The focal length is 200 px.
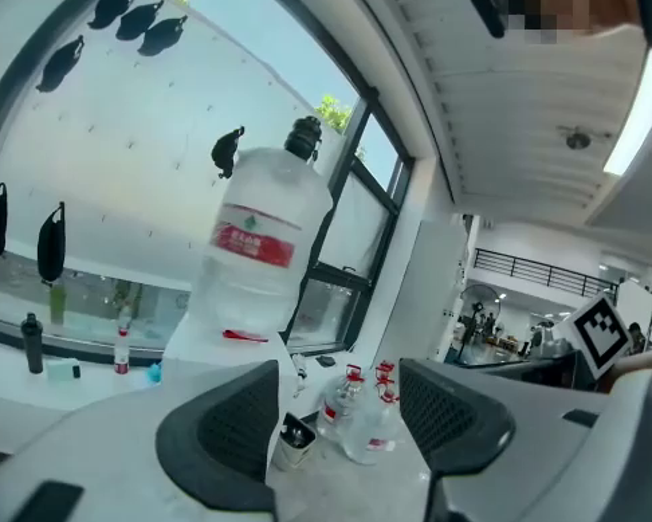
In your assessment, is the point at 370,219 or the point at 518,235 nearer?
the point at 370,219

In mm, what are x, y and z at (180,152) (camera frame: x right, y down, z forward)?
(-636, -472, 727)

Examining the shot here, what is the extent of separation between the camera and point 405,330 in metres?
1.655

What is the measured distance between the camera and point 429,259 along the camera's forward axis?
5.547 ft

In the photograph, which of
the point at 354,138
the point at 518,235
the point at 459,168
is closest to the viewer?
the point at 354,138

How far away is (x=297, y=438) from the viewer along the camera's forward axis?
0.887 m

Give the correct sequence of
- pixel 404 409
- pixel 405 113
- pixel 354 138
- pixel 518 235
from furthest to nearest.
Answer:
pixel 518 235
pixel 405 113
pixel 354 138
pixel 404 409

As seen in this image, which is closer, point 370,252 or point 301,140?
point 301,140

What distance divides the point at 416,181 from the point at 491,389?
230.7cm

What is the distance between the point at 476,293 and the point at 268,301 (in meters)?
4.098

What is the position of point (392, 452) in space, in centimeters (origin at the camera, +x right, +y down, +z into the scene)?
(45.3, 137.4, 106.2)

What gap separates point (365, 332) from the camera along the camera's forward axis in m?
1.883

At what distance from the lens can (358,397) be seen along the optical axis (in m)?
1.129

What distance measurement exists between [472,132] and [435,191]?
2.503 ft

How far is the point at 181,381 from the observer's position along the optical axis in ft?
1.078

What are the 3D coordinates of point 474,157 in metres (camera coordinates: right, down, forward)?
(1.745, -1.257, 1.921)

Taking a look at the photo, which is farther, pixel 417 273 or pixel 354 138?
pixel 417 273

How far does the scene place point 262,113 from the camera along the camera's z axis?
92.4cm

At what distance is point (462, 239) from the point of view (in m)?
1.556

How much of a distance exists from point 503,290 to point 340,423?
8.336 metres

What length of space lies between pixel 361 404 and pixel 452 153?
8.738ft

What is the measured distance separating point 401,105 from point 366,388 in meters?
2.214

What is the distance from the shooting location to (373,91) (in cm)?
135.6
